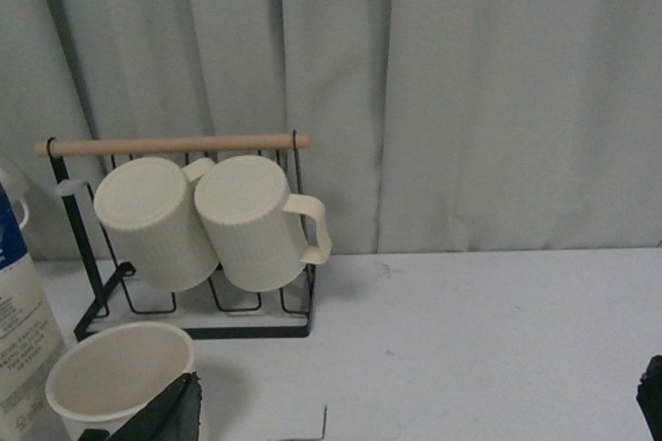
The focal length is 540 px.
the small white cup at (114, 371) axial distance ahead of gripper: 23 centimetres
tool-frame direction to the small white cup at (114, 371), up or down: Down
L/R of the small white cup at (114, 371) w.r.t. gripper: Left
